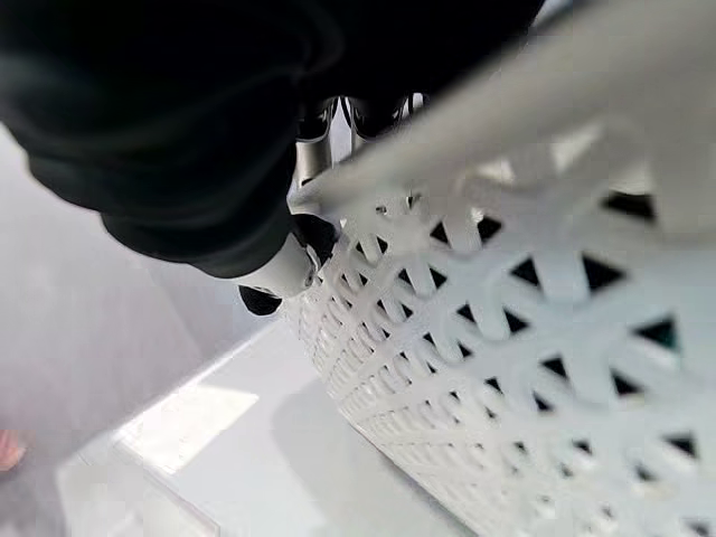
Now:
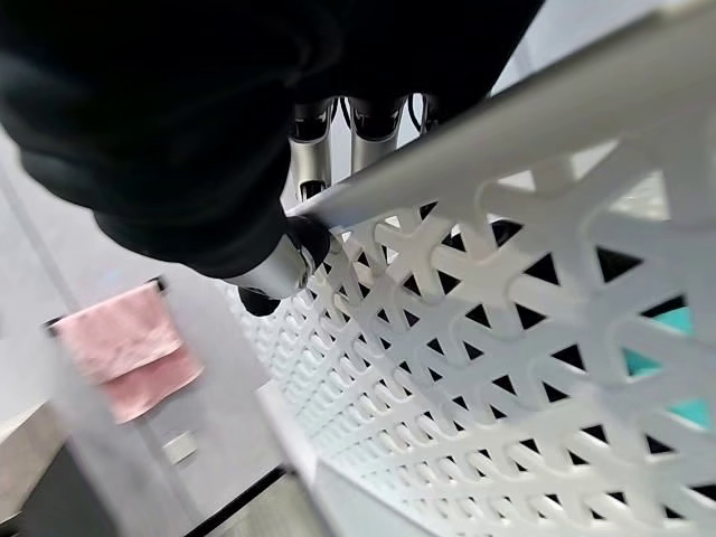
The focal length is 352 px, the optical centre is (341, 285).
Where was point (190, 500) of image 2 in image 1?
out of view
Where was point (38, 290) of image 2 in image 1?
out of view
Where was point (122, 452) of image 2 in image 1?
out of view
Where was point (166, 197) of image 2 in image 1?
on the gripper
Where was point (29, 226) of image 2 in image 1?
out of view
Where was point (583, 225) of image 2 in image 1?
moved
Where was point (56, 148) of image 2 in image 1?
on the gripper
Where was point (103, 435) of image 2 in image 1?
out of view
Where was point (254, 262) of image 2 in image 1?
on the gripper
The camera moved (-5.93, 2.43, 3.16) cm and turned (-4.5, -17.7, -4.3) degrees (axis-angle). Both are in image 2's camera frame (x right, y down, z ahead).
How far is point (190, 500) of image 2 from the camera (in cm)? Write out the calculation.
Same point in image 1: out of view, so can't triangulate
Estimated depth ~ 122.0 cm
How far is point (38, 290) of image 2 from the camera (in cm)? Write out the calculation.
Same point in image 1: out of view, so can't triangulate
Estimated depth ~ 104.5 cm
